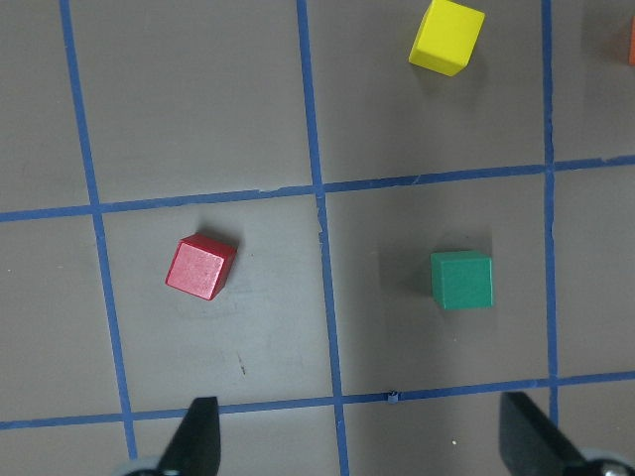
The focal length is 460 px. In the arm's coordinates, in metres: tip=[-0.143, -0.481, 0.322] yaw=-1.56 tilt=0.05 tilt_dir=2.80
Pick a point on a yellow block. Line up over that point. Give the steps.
Yellow block: pixel (450, 25)
Where the gripper would land: (337, 247)
Offset right in the picture: about 0.100 m
Offset up in the picture: about 0.207 m
Picture right, in the arm's axes = (cos(yaw), sin(yaw)) = (cos(-1.56), sin(-1.56)) = (0.011, -1.000)
Picture up, in the arm's axes = (-sin(yaw), cos(yaw)) = (1.000, 0.011)
Move = offset right * picture right + offset up * picture up = 0.100 * (0.011, -1.000) + 0.207 * (1.000, 0.011) = (0.208, -0.098) m
New position = tip + move = (-0.143, -0.481) + (0.208, -0.098) = (0.065, -0.579) m
Length of the move = sqrt(0.208^2 + (-0.098)^2) = 0.230 m
Already lined up (within 0.02 m)? 0.230 >= 0.02, so no
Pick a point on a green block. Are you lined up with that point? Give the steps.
Green block: pixel (461, 273)
Where the gripper would land: (337, 247)
Offset right in the picture: about 0.119 m
Offset up in the picture: about -0.018 m
Picture right, in the arm's axes = (cos(yaw), sin(yaw)) = (cos(-1.56), sin(-1.56)) = (0.011, -1.000)
Picture up, in the arm's axes = (-sin(yaw), cos(yaw)) = (1.000, 0.011)
Move = offset right * picture right + offset up * picture up = 0.119 * (0.011, -1.000) + (-0.018) * (1.000, 0.011) = (-0.017, -0.119) m
New position = tip + move = (-0.143, -0.481) + (-0.017, -0.119) = (-0.160, -0.600) m
Length of the move = sqrt((-0.017)^2 + (-0.119)^2) = 0.120 m
Lined up (within 0.02 m)? 0.120 >= 0.02, so no
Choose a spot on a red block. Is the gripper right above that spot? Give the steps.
Red block: pixel (201, 262)
Where the gripper would land: (337, 247)
Offset right in the picture: about -0.130 m
Offset up in the picture: about -0.006 m
Picture right, in the arm's axes = (cos(yaw), sin(yaw)) = (cos(-1.56), sin(-1.56)) = (0.011, -1.000)
Picture up, in the arm's axes = (-sin(yaw), cos(yaw)) = (1.000, 0.011)
Move = offset right * picture right + offset up * picture up = -0.130 * (0.011, -1.000) + (-0.006) * (1.000, 0.011) = (-0.007, 0.130) m
New position = tip + move = (-0.143, -0.481) + (-0.007, 0.130) = (-0.150, -0.351) m
Length of the move = sqrt((-0.007)^2 + 0.130^2) = 0.130 m
Lined up (within 0.02 m)? 0.130 >= 0.02, so no
